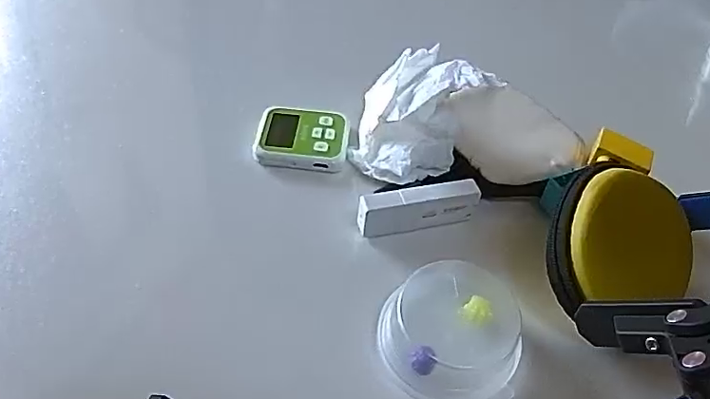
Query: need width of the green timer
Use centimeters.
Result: ~4.6 cm
